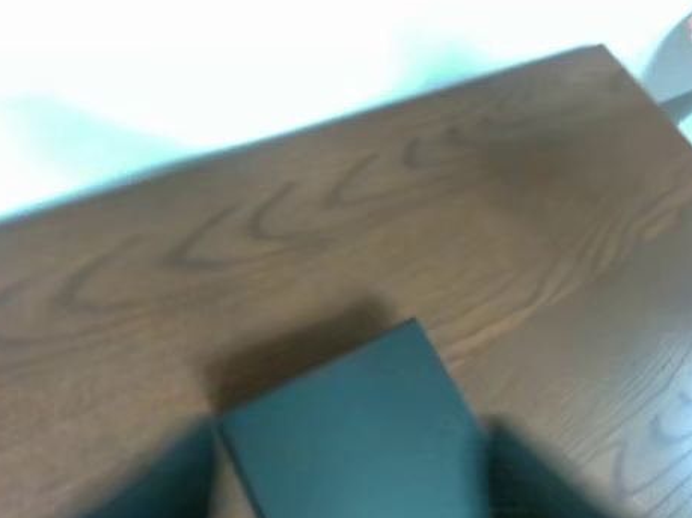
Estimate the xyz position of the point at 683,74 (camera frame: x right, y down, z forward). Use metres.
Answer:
(0.999, -0.546, 1.437)

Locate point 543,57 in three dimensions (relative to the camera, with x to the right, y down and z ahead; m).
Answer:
(0.348, -0.355, 0.860)

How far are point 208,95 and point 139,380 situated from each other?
11.82 inches

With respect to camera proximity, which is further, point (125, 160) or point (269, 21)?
point (125, 160)

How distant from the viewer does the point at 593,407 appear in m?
0.583

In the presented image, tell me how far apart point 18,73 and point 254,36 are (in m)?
0.211

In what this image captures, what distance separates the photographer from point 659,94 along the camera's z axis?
4.796 ft

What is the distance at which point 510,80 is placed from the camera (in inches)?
31.80

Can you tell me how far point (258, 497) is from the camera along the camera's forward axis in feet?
1.226

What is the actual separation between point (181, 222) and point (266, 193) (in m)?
0.105

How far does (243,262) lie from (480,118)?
43.8cm

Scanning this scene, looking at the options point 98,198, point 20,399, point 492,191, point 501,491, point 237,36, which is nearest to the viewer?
point 501,491

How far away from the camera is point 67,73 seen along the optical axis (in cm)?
41.9

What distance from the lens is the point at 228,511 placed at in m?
0.434

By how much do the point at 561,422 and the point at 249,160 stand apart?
48.5 centimetres

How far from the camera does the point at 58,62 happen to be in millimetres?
408

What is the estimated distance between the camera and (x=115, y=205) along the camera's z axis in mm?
533

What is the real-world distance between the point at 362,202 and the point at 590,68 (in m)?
0.569

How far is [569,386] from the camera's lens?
23.10 inches

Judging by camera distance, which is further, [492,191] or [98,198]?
[492,191]

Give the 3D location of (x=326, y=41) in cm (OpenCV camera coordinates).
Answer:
(-2.2, -24.6, 55.3)

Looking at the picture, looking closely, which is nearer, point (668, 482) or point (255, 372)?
point (255, 372)

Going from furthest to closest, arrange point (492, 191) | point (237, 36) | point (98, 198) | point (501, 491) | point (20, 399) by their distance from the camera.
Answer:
point (492, 191) → point (98, 198) → point (237, 36) → point (20, 399) → point (501, 491)
